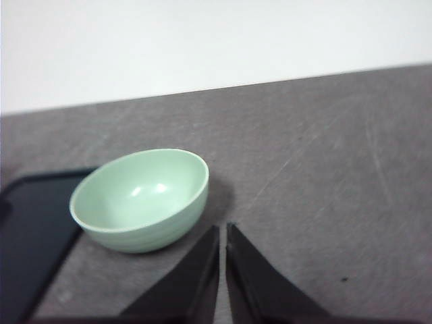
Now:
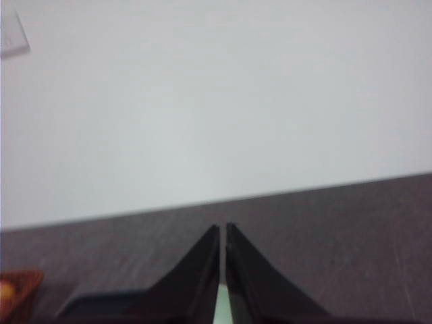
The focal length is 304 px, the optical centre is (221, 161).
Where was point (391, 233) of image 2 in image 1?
[364, 114]
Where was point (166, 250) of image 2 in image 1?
[123, 135]
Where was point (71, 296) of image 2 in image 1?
[14, 176]
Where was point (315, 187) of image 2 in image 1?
[289, 79]
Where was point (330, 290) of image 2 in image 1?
[296, 161]
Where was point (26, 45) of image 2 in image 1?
out of view
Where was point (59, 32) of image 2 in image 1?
out of view
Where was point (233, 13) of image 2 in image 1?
out of view
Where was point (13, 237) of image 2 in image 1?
out of view
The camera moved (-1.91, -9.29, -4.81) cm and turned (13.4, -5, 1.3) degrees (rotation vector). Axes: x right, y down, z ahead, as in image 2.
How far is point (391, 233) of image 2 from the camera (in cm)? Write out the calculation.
Match in image 1: (364, 114)
Lens distortion: small
Corrected for the turn = (364, 114) rotated by (-13.4, 5, -1.3) degrees = (396, 181)
Shift in y = 181 - 233 = -52 px
Pixels from centre = 181 - 161 = 20 px
Depth = (focal length * move down - pixels from centre * move ahead) / shift = (304 * (-9.29) - 20 * (-4.81)) / (-52) = (-2824.16 - (-96.2)) / (-52) = -2727.96 / (-52) = 52.5 cm
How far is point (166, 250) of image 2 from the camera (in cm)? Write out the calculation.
Match in image 1: (123, 135)
Lens distortion: small
Corrected for the turn = (123, 135) rotated by (-13.4, 5, -1.3) degrees = (151, 208)
Shift in y = 208 - 250 = -42 px
Pixels from centre = 208 - 161 = 47 px
Depth = (focal length * move down - pixels from centre * move ahead) / shift = (304 * (-9.29) - 47 * (-4.81)) / (-42) = (-2824.16 - (-226.07)) / (-42) = -2598.09 / (-42) = 61.9 cm
